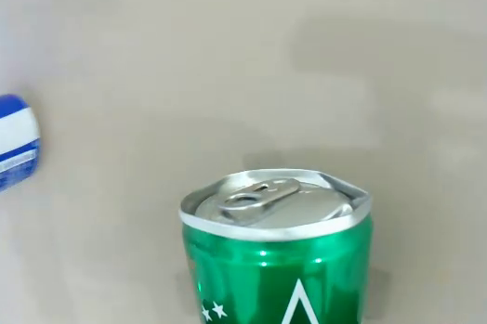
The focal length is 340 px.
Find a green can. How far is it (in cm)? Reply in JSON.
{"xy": [279, 316], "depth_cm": 7.8}
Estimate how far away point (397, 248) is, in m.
0.127
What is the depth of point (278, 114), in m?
0.123
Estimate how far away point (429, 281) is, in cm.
12.8
